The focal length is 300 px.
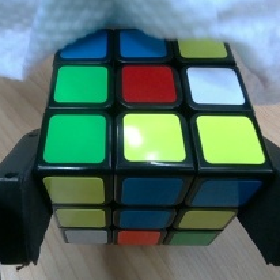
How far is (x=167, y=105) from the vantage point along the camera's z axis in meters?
0.070

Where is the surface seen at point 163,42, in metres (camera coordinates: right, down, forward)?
(0.006, -0.027, 0.083)

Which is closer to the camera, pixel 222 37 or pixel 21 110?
pixel 222 37

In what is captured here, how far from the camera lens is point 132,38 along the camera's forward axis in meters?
0.084

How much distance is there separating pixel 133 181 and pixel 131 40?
0.042m

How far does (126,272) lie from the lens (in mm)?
134

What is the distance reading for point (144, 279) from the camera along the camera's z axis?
0.439 ft

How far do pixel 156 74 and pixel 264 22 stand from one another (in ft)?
0.095

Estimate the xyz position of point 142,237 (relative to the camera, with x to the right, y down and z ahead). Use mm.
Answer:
(0, 30, 92)

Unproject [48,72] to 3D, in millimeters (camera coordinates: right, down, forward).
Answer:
(-66, -48, 207)

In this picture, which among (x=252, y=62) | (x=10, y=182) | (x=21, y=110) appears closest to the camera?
(x=10, y=182)

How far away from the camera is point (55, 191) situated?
0.065 metres

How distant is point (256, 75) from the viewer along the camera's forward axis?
8.0cm

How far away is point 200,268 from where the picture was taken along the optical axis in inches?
5.49

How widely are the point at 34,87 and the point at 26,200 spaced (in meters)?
0.153

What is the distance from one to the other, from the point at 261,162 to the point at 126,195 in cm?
3.0

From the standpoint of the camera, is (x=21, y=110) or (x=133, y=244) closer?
(x=133, y=244)

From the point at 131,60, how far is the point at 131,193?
35 millimetres

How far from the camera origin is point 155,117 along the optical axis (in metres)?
0.067

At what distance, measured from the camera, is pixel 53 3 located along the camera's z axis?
7.7 cm

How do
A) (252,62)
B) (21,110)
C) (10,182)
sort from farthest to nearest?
(21,110)
(252,62)
(10,182)

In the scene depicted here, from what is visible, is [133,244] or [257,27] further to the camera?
[133,244]

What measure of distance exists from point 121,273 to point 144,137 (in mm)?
93
